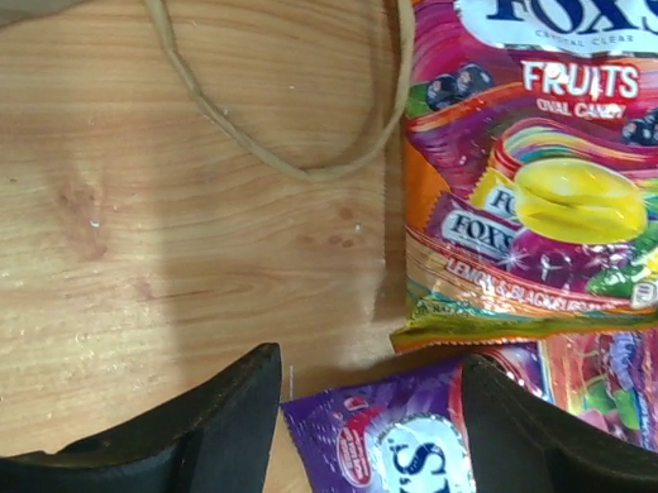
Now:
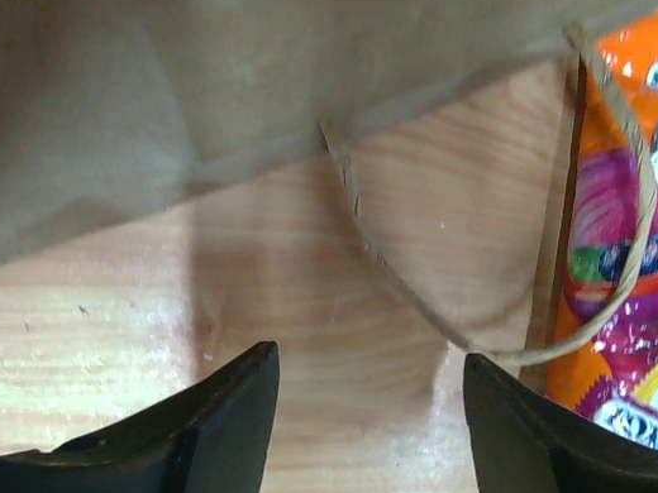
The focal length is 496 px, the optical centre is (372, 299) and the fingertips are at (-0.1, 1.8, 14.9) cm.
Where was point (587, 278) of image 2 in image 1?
[419, 112]
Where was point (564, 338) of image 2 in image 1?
[410, 166]
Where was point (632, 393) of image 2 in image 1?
[468, 202]
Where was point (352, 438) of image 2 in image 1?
[243, 287]
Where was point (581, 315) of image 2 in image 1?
[418, 143]
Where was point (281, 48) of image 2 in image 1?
out of view
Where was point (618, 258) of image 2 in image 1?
[439, 90]
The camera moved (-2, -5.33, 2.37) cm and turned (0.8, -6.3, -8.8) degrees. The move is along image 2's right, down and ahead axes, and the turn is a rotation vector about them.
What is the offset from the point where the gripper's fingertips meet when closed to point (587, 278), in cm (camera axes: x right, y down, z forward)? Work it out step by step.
Match in image 1: (419, 112)
Lens distortion: small
With the camera's turn undone = (419, 112) rotated by (-0.8, 6.3, 8.8) degrees = (502, 130)
Shift in y = 130 - 278 = -148 px
Pixels from centre = 130 - 299 = -169 px
Depth = (focal length · move down - pixels from centre · move ahead) / shift = (496 · (-5.33) - (-169) · 2.37) / (-148) = (-2643.68 - (-400.53)) / (-148) = -2243.15 / (-148) = 15.2 cm
Right of the camera = (x - centre x) · depth / focal length = (587 - 372) · 15.2 / 496 = 6.6 cm
Down from the camera = (y - centre y) · depth / focal length = (278 - 299) · 15.2 / 496 = -0.6 cm
Offset = (right, down, depth) - fingertips = (6.6, -0.6, 15.2) - (-0.1, 1.8, 14.9) = (6.7, -2.4, 0.3) cm
Would closing now pinch that exact spot? no
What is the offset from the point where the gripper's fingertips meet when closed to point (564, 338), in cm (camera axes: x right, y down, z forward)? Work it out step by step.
Match in image 1: (410, 166)
Lens distortion: small
With the camera's turn undone = (410, 166) rotated by (-0.8, 6.3, 8.8) degrees = (485, 183)
Shift in y = 183 - 338 = -155 px
Pixels from centre = 183 - 299 = -116 px
Depth = (focal length · move down - pixels from centre · move ahead) / shift = (496 · (-5.33) - (-116) · 2.37) / (-155) = (-2643.68 - (-274.92)) / (-155) = -2368.76 / (-155) = 15.3 cm
Right of the camera = (x - centre x) · depth / focal length = (564 - 372) · 15.3 / 496 = 5.9 cm
Down from the camera = (y - centre y) · depth / focal length = (338 - 299) · 15.3 / 496 = 1.2 cm
Offset = (right, down, depth) - fingertips = (5.9, 1.2, 15.3) - (-0.1, 1.8, 14.9) = (6.0, -0.6, 0.4) cm
Would closing now pinch that exact spot? no
